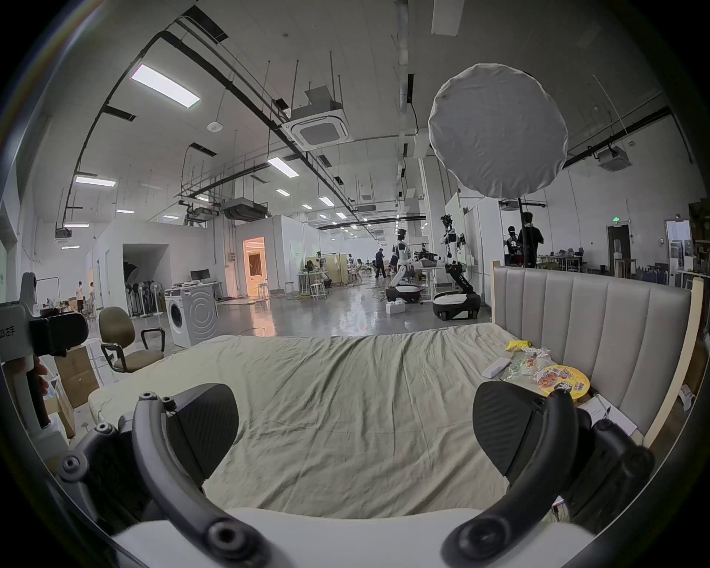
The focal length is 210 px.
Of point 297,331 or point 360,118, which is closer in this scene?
point 297,331

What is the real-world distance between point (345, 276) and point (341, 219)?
2265 millimetres

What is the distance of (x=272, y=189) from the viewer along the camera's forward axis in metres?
7.38

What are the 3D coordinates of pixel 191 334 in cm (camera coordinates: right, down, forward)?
(-215.5, 66.2, 217.3)

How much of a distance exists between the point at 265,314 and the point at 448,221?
419.9cm

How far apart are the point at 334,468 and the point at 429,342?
0.80 metres

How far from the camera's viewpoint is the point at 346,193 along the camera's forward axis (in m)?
8.07

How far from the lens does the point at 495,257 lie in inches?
100.50

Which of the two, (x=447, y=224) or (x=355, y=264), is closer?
(x=447, y=224)

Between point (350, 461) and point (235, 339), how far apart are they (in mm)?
1243

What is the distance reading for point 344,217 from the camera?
7.77 m

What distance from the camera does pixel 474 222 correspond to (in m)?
3.34

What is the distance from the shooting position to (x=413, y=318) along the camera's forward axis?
10.477 ft

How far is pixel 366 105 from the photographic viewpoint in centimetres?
422.5

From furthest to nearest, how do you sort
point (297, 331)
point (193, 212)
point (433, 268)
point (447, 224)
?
point (193, 212) → point (433, 268) → point (297, 331) → point (447, 224)

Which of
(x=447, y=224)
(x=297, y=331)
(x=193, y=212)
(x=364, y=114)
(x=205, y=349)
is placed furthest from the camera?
(x=193, y=212)

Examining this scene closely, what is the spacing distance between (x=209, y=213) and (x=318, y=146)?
5505 mm

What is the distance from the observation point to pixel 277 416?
52.2cm

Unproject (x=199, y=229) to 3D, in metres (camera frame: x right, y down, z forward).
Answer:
(-5.922, -2.090, 6.417)

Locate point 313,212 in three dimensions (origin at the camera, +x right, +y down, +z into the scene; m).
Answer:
(-1.669, -2.869, 7.974)

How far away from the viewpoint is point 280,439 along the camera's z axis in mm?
428

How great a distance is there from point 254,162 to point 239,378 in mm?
7521
